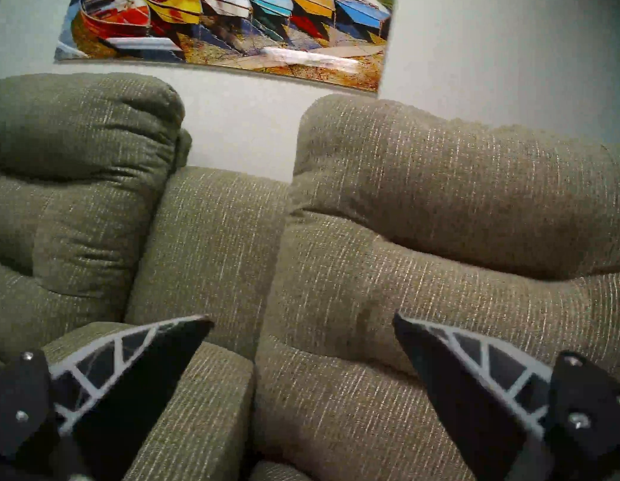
Report the depth value at pixel <274, 123>. Answer: The z-distance from the camera to pixel <274, 123> is 34.0 in.
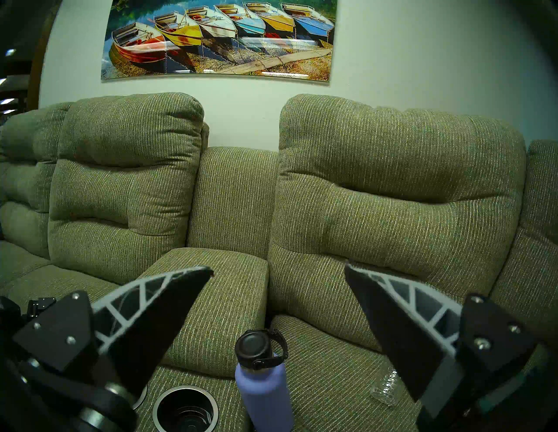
Report the depth value at pixel <414, 134>. Answer: The z-distance from the camera to pixel <414, 134> is 19.1 in.
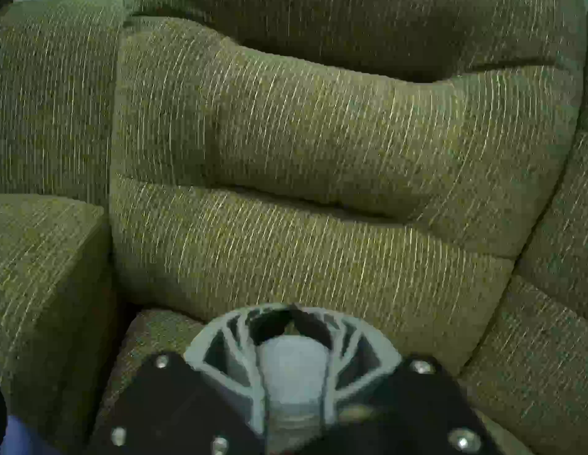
Report the depth value at pixel <312, 287>. Answer: The z-distance from the camera to pixel <312, 287> is 15.4 in.
